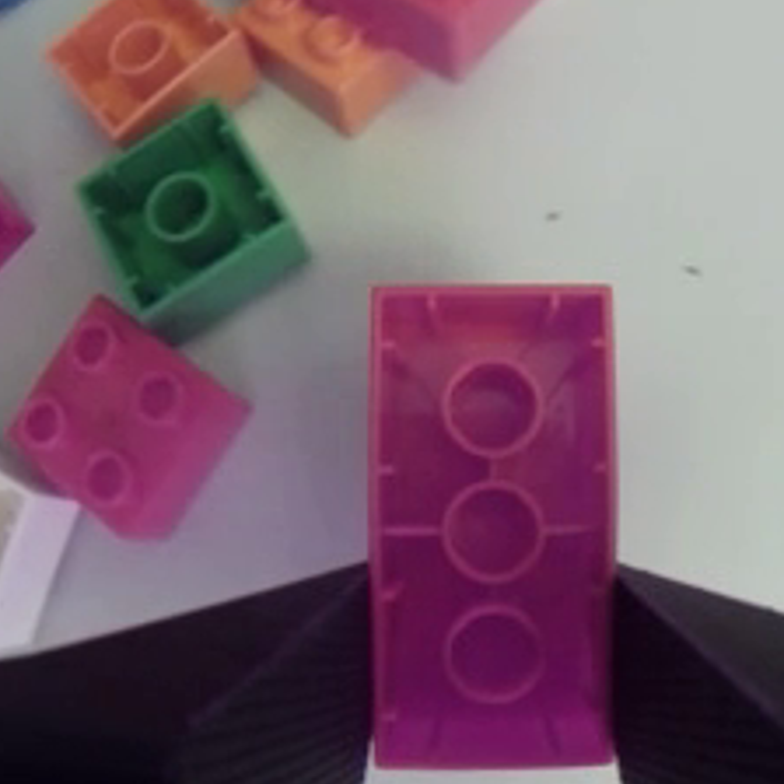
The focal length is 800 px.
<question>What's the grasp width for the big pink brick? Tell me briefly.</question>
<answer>Approximately 3.1 cm.</answer>
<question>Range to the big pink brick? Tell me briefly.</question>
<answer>Depth: 10.2 cm.</answer>
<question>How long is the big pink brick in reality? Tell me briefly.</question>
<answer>Somewhere around 6.3 cm.</answer>
